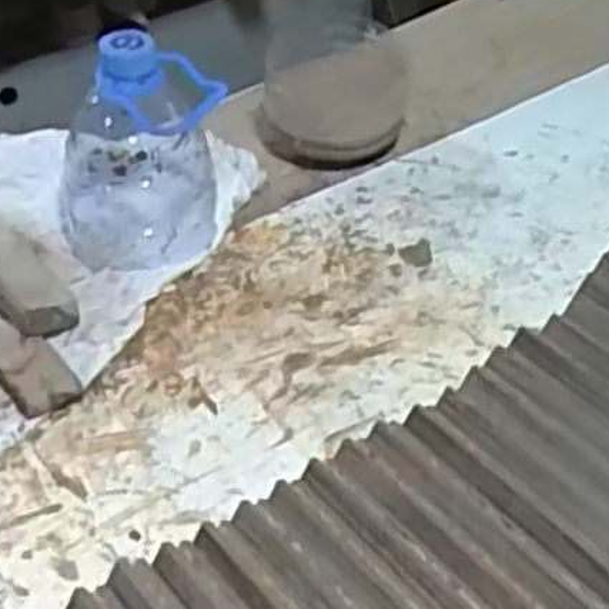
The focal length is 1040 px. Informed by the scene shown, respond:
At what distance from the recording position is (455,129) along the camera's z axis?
2.523 ft

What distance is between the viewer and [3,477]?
53.1 cm

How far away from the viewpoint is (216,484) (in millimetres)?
524

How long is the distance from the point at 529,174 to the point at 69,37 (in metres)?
1.20

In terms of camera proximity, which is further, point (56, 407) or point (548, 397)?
point (56, 407)

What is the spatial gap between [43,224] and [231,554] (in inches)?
12.87

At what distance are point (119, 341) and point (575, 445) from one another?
268 mm

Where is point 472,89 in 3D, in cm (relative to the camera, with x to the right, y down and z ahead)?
(13.1, -16.8, 81.2)

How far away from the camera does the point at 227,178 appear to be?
704mm

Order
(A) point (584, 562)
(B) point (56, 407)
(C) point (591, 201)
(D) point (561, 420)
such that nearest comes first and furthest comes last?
(A) point (584, 562) → (D) point (561, 420) → (B) point (56, 407) → (C) point (591, 201)

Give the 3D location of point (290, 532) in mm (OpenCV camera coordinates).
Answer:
(-6, 98, 444)

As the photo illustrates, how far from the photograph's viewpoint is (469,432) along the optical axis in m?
0.48

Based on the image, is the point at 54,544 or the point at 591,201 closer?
the point at 54,544

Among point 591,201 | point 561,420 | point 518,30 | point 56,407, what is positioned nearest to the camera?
point 561,420

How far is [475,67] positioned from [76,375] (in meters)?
0.43

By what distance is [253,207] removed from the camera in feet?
2.31

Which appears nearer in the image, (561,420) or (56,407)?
(561,420)

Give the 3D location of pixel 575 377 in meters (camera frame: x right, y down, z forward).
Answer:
(0.134, 0.036, 0.511)

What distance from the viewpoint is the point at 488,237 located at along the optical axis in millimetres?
664

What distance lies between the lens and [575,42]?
87.4 cm

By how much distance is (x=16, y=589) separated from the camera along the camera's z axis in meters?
0.48

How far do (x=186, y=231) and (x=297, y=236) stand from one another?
2.80 inches

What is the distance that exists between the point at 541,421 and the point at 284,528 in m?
0.13
